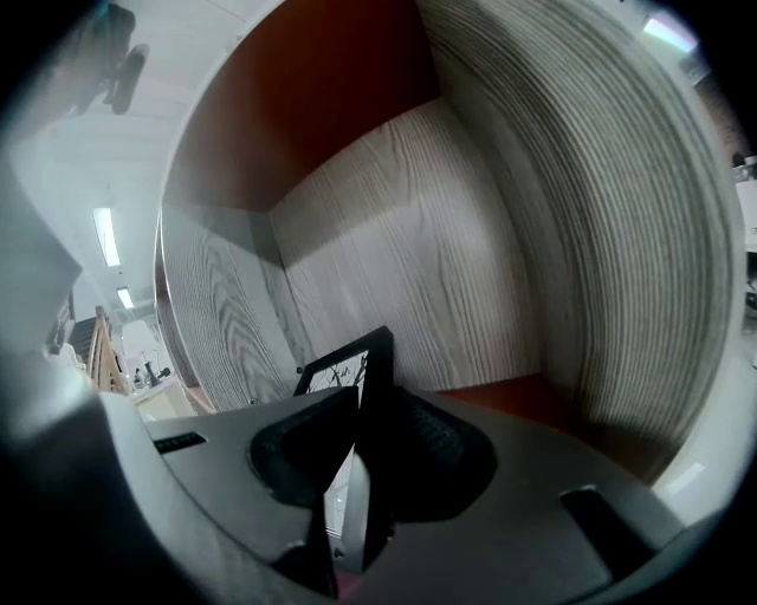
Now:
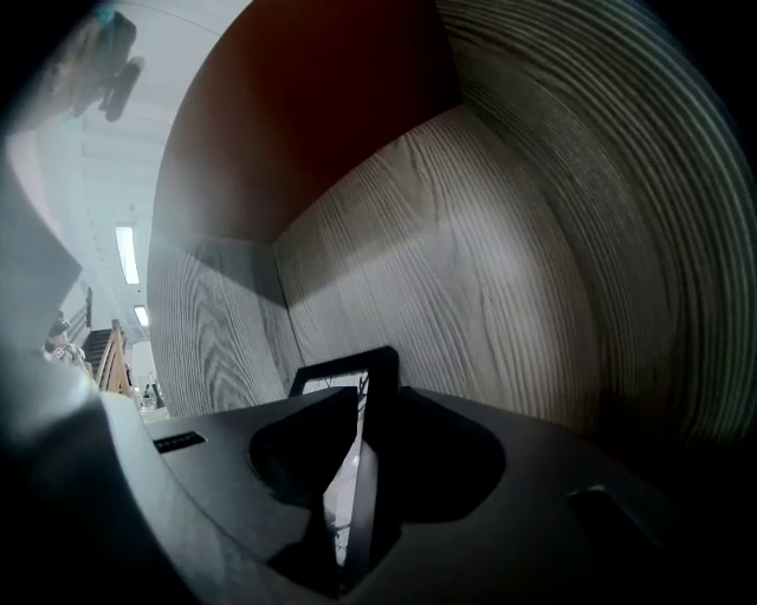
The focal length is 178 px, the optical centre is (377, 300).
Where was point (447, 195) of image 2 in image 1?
[418, 176]
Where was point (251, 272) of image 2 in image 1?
[251, 237]
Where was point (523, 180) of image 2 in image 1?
[480, 167]
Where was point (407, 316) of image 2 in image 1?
[384, 270]
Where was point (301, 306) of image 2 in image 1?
[296, 266]
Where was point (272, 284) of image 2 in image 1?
[270, 247]
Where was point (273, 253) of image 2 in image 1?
[269, 221]
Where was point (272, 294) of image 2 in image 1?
[270, 256]
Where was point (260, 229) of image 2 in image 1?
[258, 200]
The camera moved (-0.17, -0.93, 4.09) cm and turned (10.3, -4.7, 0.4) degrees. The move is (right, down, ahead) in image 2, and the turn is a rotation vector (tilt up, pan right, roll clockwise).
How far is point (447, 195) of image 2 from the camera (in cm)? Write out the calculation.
Same point in image 1: (418, 176)
Lens distortion: too large to triangulate
Depth by eye: about 11.1 cm
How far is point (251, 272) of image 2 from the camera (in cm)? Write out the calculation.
Same point in image 1: (251, 237)
Lens distortion: too large to triangulate
Depth by eye: about 17.5 cm
